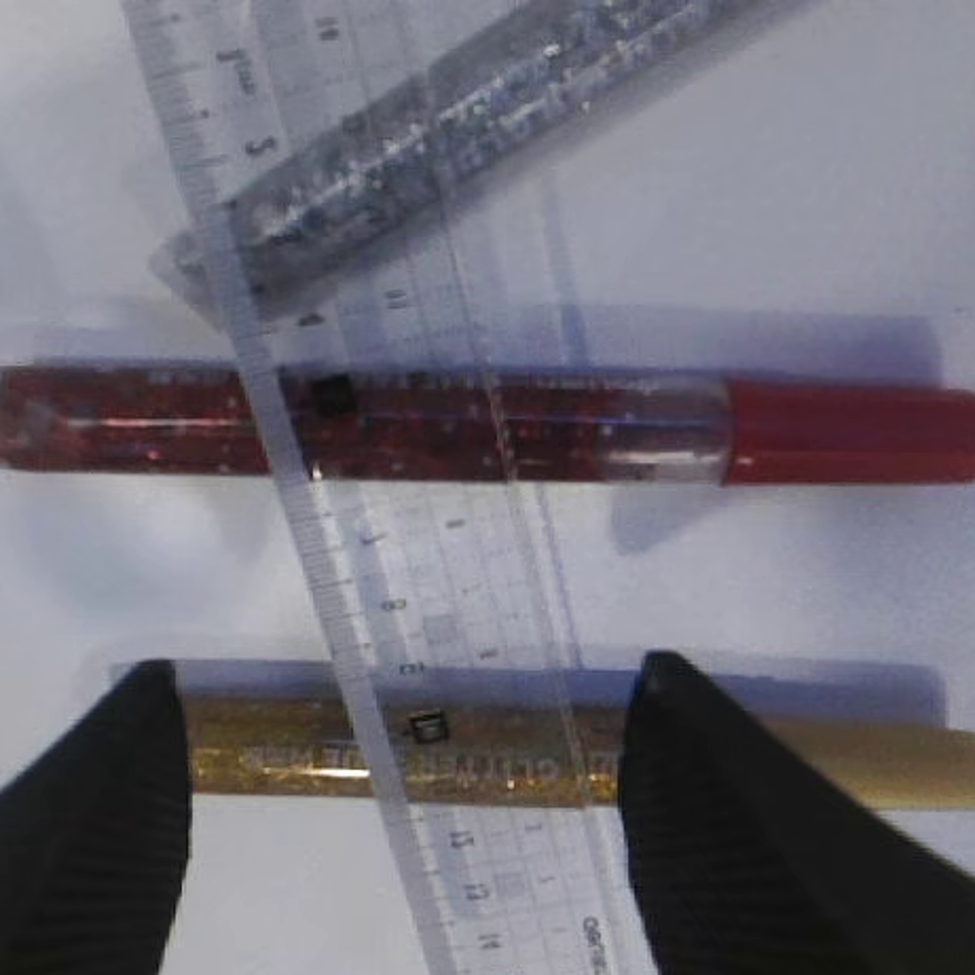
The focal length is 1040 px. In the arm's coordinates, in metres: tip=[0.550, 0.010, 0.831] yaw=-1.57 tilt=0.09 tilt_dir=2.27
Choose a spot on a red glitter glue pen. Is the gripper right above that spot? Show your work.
Red glitter glue pen: pixel (470, 424)
Spot straight below the gripper: (409, 562)
Offset right in the image ≈ 0.007 m
Offset up in the image ≈ 0.022 m
Image right, in the arm's axes = (cos(yaw), sin(yaw)) = (cos(-1.57), sin(-1.57)) = (0.001, -1.000)
Image up, in the arm's axes = (-sin(yaw), cos(yaw)) = (1.000, 0.001)
Move = offset right · image right + offset up · image up = 0.007 · (0.001, -1.000) + 0.022 · (1.000, 0.001) = (0.022, -0.007) m
New position = tip + move = (0.550, 0.010) + (0.022, -0.007) = (0.572, 0.003) m
Length of the move = √(0.022² + (-0.007)²) = 0.023 m
Lined up (within 0.02 m)? 0.023 ≥ 0.02, so no
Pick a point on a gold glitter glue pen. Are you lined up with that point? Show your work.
Gold glitter glue pen: pixel (576, 758)
Spot straight below the gripper: (409, 562)
Offset right in the image ≈ 0.025 m
Offset up in the image ≈ -0.030 m
Image right, in the arm's axes = (cos(yaw), sin(yaw)) = (cos(-1.57), sin(-1.57)) = (0.001, -1.000)
Image up, in the arm's axes = (-sin(yaw), cos(yaw)) = (1.000, 0.001)
Move = offset right · image right + offset up · image up = 0.025 · (0.001, -1.000) + (-0.030) · (1.000, 0.001) = (-0.030, -0.025) m
New position = tip + move = (0.550, 0.010) + (-0.030, -0.025) = (0.520, -0.015) m
Length of the move = √((-0.030)² + (-0.025)²) = 0.039 m
Lined up (within 0.02 m)? 0.039 ≥ 0.02, so no
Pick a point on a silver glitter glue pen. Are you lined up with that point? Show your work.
Silver glitter glue pen: pixel (470, 117)
Spot straight below the gripper: (409, 562)
Offset right in the image ≈ 0.006 m
Offset up in the image ≈ 0.059 m
Image right, in the arm's axes = (cos(yaw), sin(yaw)) = (cos(-1.57), sin(-1.57)) = (0.001, -1.000)
Image up, in the arm's axes = (-sin(yaw), cos(yaw)) = (1.000, 0.001)
Move = offset right · image right + offset up · image up = 0.006 · (0.001, -1.000) + 0.059 · (1.000, 0.001) = (0.059, -0.006) m
New position = tip + move = (0.550, 0.010) + (0.059, -0.006) = (0.609, 0.004) m
Length of the move = √(0.059² + (-0.006)²) = 0.059 m
Lined up (within 0.02 m)? 0.059 ≥ 0.02, so no
